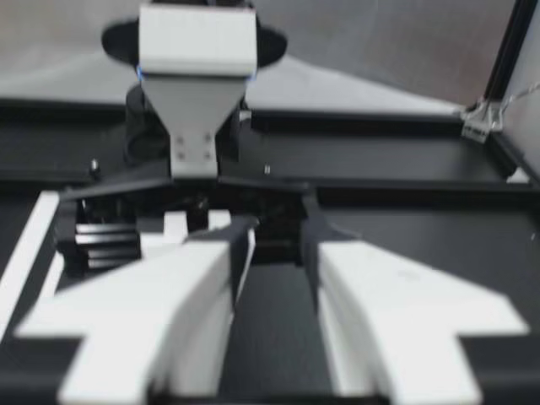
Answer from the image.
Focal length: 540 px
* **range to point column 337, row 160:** 65.6cm
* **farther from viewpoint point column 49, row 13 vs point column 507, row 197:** point column 49, row 13
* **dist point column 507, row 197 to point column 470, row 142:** 13.4cm
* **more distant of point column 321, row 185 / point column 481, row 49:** point column 481, row 49
